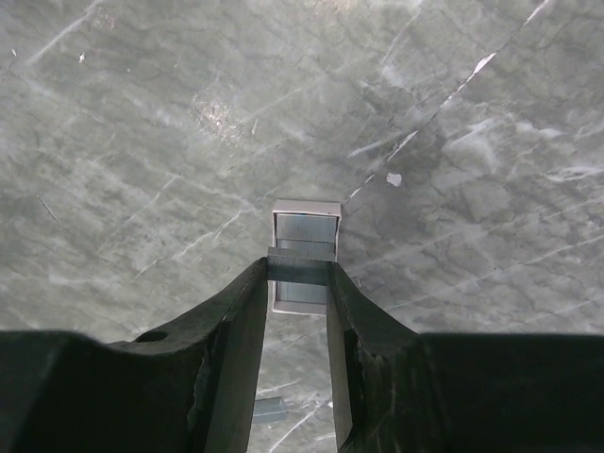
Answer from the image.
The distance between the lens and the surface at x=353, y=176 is 166 millimetres.
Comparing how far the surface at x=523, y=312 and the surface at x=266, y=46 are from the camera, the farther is the surface at x=523, y=312.
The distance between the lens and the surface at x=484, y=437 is 29 millimetres.
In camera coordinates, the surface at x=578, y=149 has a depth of 155 millimetres.
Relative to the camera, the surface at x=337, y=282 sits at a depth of 117 millimetres.
